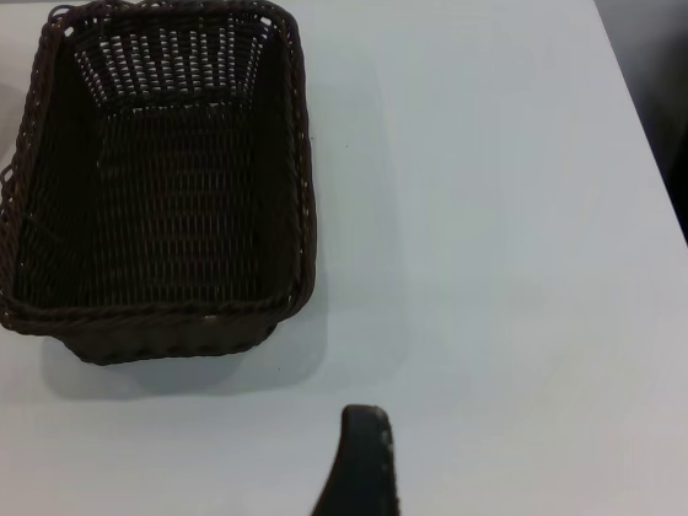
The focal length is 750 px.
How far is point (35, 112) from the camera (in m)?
0.544
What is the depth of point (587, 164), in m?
0.631
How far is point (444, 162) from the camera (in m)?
0.636
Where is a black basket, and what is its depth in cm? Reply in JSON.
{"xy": [156, 219], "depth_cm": 60.4}
